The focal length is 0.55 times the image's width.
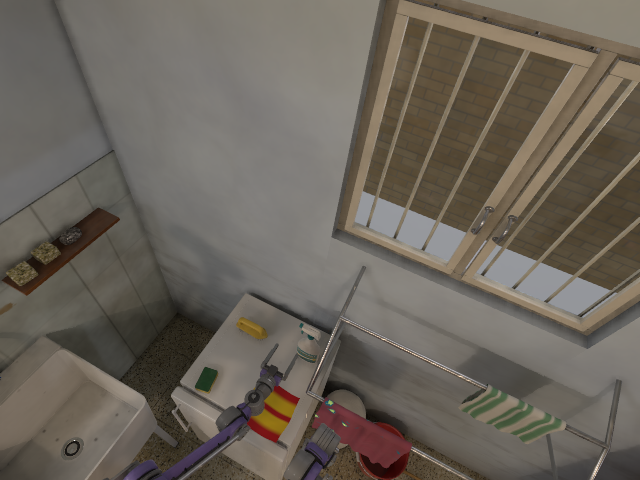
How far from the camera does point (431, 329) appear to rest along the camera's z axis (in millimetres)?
1449

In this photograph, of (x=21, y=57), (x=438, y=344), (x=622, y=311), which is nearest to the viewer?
(x=622, y=311)

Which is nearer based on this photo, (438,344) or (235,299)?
(438,344)

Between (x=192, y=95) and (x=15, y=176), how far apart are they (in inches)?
27.47

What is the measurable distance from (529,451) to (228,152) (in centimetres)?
194.8

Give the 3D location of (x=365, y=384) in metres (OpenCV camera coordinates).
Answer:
(0.260, 0.826, 2.084)

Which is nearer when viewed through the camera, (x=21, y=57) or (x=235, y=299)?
(x=21, y=57)

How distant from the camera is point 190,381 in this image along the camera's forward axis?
158.3 cm

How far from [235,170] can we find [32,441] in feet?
5.072

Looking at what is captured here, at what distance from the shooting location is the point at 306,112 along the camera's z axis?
40.22 inches

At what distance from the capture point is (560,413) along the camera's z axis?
4.749ft

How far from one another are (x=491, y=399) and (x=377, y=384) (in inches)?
34.96

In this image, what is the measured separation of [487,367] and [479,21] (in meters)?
1.242

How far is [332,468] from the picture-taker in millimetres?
2166

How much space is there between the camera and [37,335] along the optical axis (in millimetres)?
1615

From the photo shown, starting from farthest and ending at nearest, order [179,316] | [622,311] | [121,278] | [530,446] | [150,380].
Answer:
[179,316], [150,380], [121,278], [530,446], [622,311]

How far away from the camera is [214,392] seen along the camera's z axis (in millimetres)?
1565

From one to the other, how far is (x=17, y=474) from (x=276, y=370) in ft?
4.089

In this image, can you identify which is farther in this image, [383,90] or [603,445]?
[603,445]

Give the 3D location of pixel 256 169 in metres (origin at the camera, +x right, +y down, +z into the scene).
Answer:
(-0.221, -0.246, 1.271)

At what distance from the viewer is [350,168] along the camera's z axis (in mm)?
1152

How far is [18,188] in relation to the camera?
1.290 metres

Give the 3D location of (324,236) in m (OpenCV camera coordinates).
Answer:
(0.017, -0.013, 1.353)
